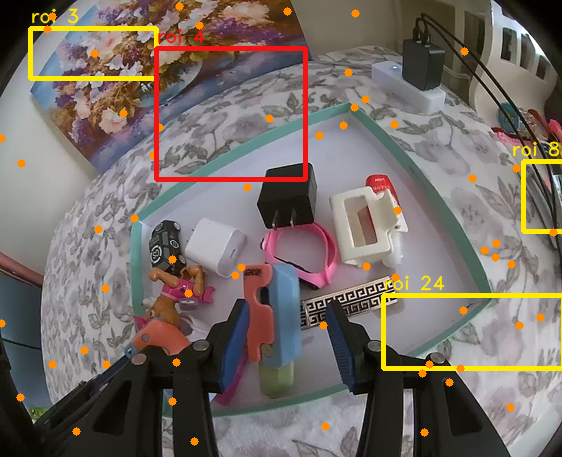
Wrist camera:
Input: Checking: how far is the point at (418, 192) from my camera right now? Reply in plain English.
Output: That's 159 millimeters.
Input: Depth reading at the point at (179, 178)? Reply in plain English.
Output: I'd say 262 millimeters.
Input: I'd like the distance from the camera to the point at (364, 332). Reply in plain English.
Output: The depth is 91 millimeters.
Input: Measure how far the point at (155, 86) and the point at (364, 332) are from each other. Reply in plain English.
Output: ~509 millimeters
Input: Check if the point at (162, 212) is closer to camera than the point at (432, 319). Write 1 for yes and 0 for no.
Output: 0
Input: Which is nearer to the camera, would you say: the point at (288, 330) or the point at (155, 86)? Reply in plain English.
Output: The point at (288, 330) is closer.
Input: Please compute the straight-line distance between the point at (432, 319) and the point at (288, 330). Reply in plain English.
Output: Somewhere around 111 millimeters.
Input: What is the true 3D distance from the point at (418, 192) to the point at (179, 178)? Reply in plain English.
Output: They're about 285 millimeters apart.
